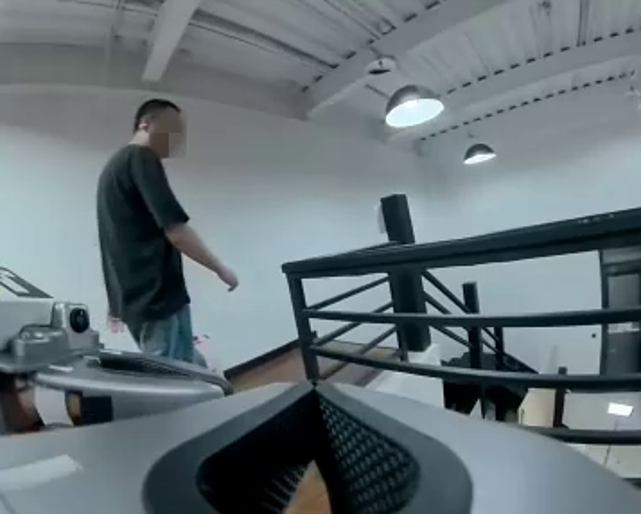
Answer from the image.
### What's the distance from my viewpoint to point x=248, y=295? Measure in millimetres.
about 2555 millimetres

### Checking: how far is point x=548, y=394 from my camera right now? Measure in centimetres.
about 319.6 centimetres

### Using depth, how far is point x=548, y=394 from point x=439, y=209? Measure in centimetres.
about 408.5 centimetres

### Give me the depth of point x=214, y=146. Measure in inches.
about 92.9 inches

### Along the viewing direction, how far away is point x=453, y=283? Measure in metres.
about 5.501 metres

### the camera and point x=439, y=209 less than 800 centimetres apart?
yes

